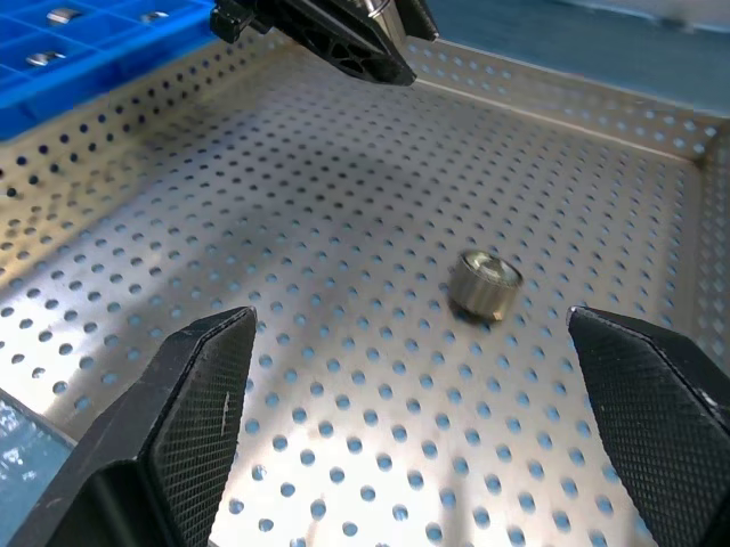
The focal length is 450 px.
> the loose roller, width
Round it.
~4cm
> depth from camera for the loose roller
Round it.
~24cm
